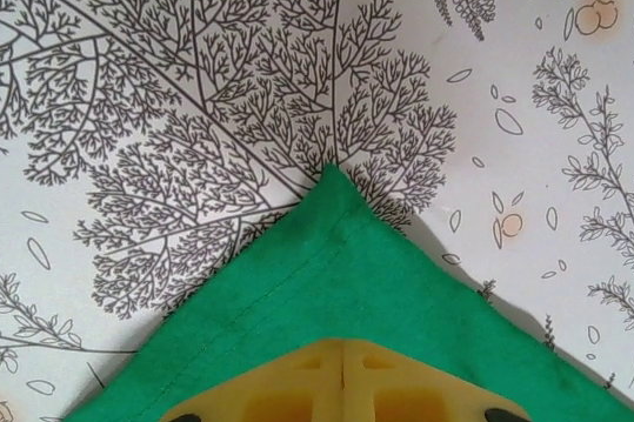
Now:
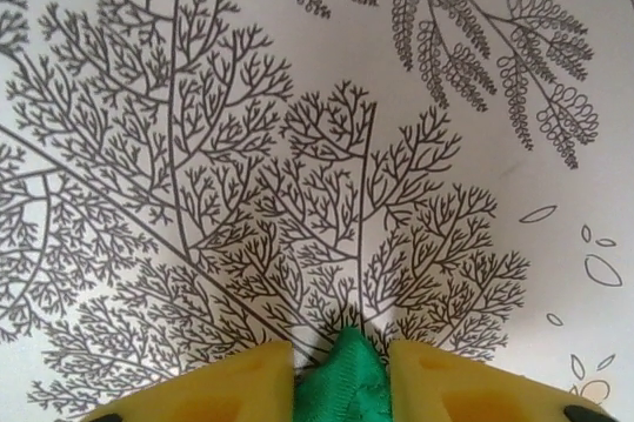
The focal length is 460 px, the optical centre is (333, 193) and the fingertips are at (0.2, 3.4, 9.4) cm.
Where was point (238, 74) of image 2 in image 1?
out of view
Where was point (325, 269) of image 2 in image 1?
[308, 118]
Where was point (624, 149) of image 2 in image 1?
[514, 27]
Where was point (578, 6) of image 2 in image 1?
out of view
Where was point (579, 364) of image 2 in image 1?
[498, 200]
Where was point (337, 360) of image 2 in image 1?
[320, 193]
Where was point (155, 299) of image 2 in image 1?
[179, 144]
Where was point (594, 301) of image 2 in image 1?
[505, 147]
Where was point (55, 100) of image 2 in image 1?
out of view
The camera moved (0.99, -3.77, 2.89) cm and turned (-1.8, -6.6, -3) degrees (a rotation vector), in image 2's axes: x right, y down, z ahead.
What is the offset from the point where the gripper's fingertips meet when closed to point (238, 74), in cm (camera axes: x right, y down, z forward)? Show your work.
Same point in image 1: out of view, so can't triangulate
Depth ≈ 7.6 cm
Right of the camera = (x - centre x) × depth / focal length = (238 - 333) × 7.6 / 460 = -1.6 cm
Down from the camera = (y - centre y) × depth / focal length = (74 - 193) × 7.6 / 460 = -2.0 cm
From the fingertips = (right, down, depth) - fingertips = (-1.6, -2.0, 7.6) - (0.2, 3.4, 9.4) = (-1.8, -5.4, -1.8) cm
Would closing now pinch that exact spot? no
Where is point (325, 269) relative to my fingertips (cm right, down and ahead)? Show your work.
Same point in image 1: (308, 118)
Lens distortion: small
Without the rotation = (308, 118) rotated by (1.8, 6.6, 3) degrees = (365, 103)
Shift in y = 103 - 269 = -166 px
Pixels from centre = 103 - 193 = -90 px
Depth = (focal length × move down - pixels from centre × move ahead) / shift = (460 × (-3.77) - (-90) × 2.89) / (-166) = (-1734.2 - (-260.1)) / (-166) = -1474.1 / (-166) = 8.9 cm
Right of the camera = (x - centre x) × depth / focal length = (325 - 333) × 8.9 / 460 = -0.2 cm
Down from the camera = (y - centre y) × depth / focal length = (269 - 193) × 8.9 / 460 = 1.5 cm
From the fingertips = (right, down, depth) - fingertips = (-0.2, 1.5, 8.9) - (0.2, 3.4, 9.4) = (-0.4, -1.9, -0.5) cm
Would closing now pinch that exact spot? no
